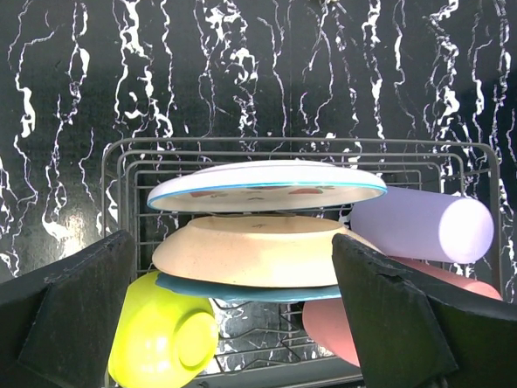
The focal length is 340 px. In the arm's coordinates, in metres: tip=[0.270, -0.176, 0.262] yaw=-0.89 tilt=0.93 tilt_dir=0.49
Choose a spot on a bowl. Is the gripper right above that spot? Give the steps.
Bowl: pixel (166, 333)
Going straight down, the gripper lands at: (197, 226)
Offset right in the picture ≈ -0.021 m
Offset up in the picture ≈ -0.090 m
Picture right, in the arm's axes = (cos(yaw), sin(yaw)) = (cos(-0.89), sin(-0.89)) = (0.629, -0.777)
Picture up, in the arm's axes = (-sin(yaw), cos(yaw)) = (0.777, 0.629)
Move = offset right * picture right + offset up * picture up = -0.021 * (0.629, -0.777) + (-0.090) * (0.777, 0.629) = (-0.083, -0.040) m
New position = tip + move = (0.270, -0.176) + (-0.083, -0.040) = (0.187, -0.216) m
Length of the move = sqrt((-0.083)^2 + (-0.040)^2) = 0.092 m
Lined up (within 0.02 m)? 0.092 >= 0.02, so no
